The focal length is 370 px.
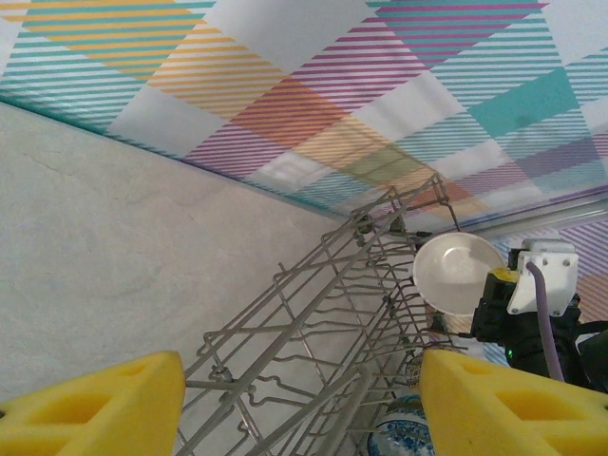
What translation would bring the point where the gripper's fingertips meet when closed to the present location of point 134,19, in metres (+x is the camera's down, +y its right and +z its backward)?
(-0.182, -0.116, -0.166)

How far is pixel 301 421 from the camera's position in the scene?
427 mm

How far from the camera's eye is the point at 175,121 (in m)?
0.37

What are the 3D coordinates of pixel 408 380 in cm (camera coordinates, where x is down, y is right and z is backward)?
(22.9, 16.5, -56.1)

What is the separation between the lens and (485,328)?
0.41 metres

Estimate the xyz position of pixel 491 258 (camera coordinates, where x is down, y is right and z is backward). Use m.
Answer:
(0.039, 0.253, -0.487)

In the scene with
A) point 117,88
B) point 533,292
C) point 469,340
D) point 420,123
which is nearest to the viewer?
point 117,88

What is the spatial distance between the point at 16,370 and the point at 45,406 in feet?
0.87

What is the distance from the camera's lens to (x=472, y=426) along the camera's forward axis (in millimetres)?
67

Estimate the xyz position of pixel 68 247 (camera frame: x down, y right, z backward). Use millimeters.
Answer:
(15, -194, -313)

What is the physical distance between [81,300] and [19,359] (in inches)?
2.27

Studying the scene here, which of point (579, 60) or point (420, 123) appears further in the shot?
point (420, 123)

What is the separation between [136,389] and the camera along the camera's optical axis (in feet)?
0.23

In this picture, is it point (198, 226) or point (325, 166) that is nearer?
point (198, 226)

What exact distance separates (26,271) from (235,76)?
23.0 centimetres

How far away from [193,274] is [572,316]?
1.281 feet

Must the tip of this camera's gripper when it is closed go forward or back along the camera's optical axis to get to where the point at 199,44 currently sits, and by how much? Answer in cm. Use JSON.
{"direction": "forward", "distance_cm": 19.2}

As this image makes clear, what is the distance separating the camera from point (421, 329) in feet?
2.20

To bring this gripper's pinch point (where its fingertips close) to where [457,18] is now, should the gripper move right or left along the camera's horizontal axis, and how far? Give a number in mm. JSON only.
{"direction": "right", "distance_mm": 119}

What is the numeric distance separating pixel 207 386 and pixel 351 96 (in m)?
0.31

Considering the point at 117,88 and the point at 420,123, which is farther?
the point at 420,123

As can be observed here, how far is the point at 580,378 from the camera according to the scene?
0.32 metres

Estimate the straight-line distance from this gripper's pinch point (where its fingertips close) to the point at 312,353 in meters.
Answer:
0.42

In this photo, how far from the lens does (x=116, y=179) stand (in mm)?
359

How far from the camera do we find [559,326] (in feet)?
1.19

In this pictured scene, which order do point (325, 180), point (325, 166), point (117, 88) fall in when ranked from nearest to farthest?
1. point (117, 88)
2. point (325, 166)
3. point (325, 180)

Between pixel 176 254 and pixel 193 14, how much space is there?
0.22 metres
